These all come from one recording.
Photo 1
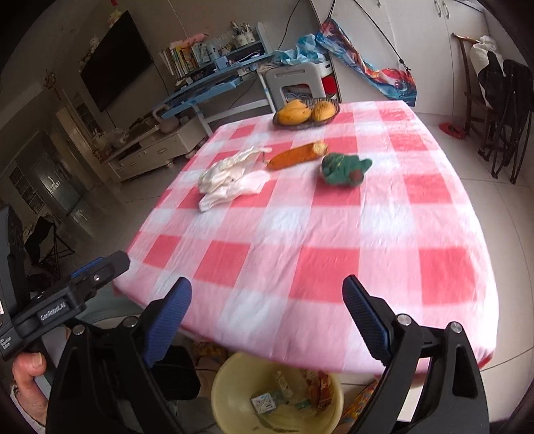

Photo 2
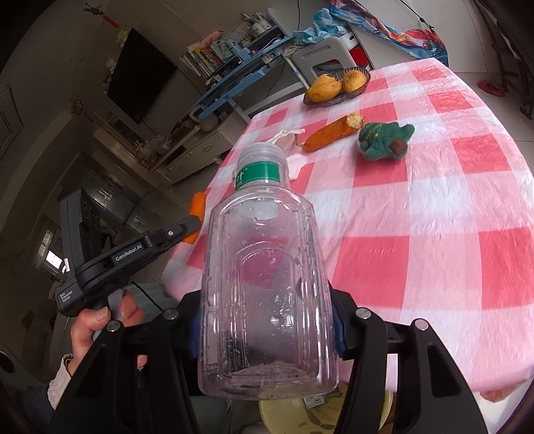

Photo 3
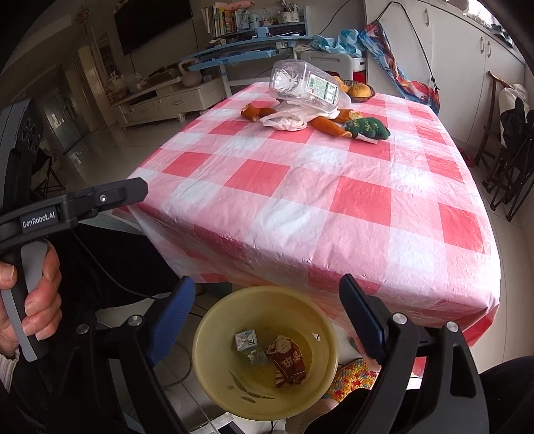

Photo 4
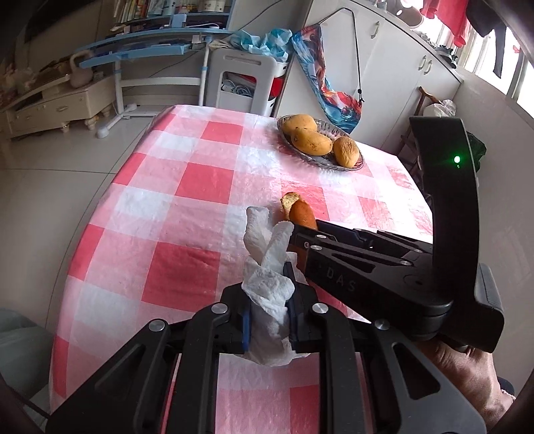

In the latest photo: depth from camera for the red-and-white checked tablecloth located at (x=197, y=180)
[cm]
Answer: 20.9
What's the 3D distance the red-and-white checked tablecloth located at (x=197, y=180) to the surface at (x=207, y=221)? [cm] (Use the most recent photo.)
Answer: 5.5
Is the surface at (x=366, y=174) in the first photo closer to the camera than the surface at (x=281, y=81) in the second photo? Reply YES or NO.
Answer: YES.
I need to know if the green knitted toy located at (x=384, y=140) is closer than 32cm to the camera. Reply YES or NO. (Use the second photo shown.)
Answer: YES.
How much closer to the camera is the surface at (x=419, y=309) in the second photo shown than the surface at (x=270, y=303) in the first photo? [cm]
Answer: 7.6
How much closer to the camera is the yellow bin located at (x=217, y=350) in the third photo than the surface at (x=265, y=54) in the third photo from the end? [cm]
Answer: 45.1
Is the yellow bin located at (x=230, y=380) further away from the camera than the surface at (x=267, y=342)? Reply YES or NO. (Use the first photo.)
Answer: YES.
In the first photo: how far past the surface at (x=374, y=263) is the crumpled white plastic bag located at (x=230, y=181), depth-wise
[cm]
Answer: 11.7
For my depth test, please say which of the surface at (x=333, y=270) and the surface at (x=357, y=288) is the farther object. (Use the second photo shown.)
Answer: surface at (x=333, y=270)
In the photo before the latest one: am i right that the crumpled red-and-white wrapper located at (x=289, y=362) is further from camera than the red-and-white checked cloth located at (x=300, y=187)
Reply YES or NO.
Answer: YES.
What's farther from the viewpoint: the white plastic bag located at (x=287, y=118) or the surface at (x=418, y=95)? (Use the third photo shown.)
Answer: surface at (x=418, y=95)
